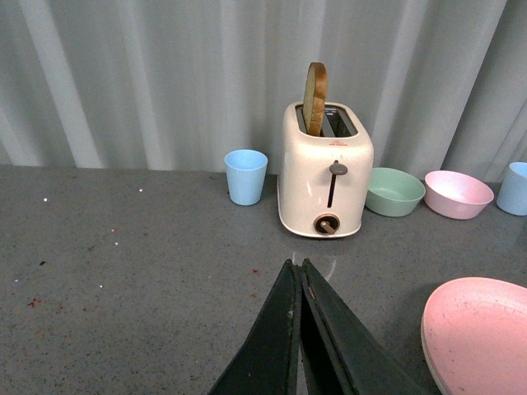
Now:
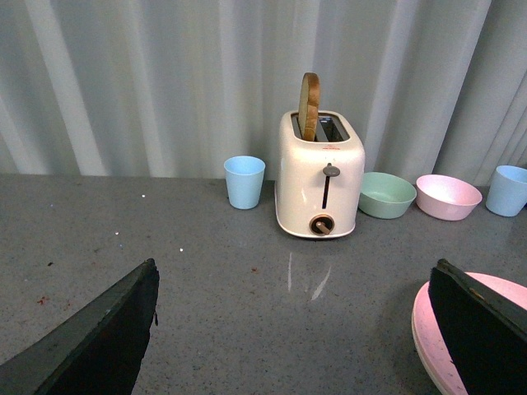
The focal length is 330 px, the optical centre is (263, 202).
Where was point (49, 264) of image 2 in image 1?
[42, 263]
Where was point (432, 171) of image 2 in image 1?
[441, 166]
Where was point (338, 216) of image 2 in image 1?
[343, 215]
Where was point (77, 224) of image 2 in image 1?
[72, 220]
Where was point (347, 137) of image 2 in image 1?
[355, 131]
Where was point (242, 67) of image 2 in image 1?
[244, 55]
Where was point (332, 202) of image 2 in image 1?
[338, 201]
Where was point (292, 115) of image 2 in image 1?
[297, 107]
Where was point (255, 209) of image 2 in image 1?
[257, 205]
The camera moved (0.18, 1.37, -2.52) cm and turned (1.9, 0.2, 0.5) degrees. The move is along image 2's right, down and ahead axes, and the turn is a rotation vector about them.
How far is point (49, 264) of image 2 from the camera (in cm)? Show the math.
Match in image 1: (42, 263)
Lens distortion: small
Without the rotation = (42, 263) rotated by (-1.9, -0.2, -0.5) degrees = (39, 277)
Shift in y = 277 − 264 = 13 px
Pixels from centre = 277 − 202 = 75 px
Depth = (focal length × move down − pixels from centre × move ahead) ÷ shift = (330 × 1.37 − 75 × (-2.52)) ÷ 13 = (452.1 − (-189)) ÷ 13 = 641.1 ÷ 13 = 49.3 cm
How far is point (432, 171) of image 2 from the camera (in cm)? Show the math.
Match in image 1: (441, 166)
Lens distortion: small
Without the rotation = (441, 166) rotated by (-1.9, -0.2, -0.5) degrees = (439, 176)
Shift in x = 439 − 432 = 7 px, too small to triangulate
Estimated depth ≈ 76.5 cm
